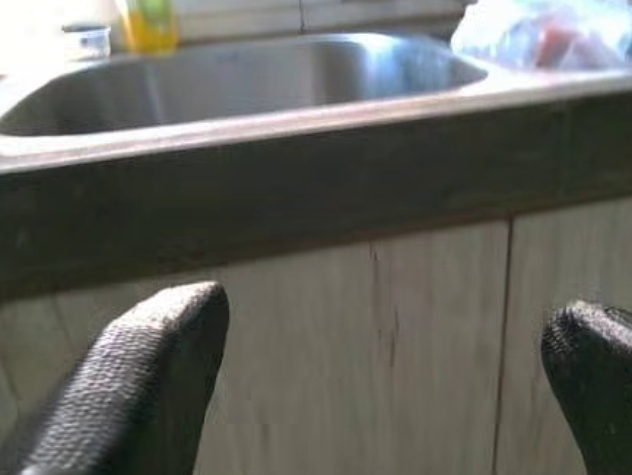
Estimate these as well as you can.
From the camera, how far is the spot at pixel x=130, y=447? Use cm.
6.1
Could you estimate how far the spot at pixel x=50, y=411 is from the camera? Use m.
0.063
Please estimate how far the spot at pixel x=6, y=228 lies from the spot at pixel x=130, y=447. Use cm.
36.3
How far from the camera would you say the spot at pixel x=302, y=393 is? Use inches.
19.5
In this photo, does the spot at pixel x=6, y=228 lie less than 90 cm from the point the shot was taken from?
Yes
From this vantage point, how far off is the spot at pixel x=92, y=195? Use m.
0.379
